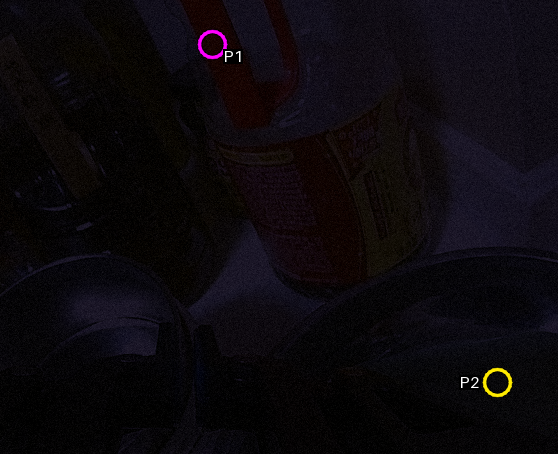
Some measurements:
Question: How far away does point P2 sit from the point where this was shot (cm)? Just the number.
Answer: 20.0

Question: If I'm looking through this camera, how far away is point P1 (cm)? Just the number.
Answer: 20.0

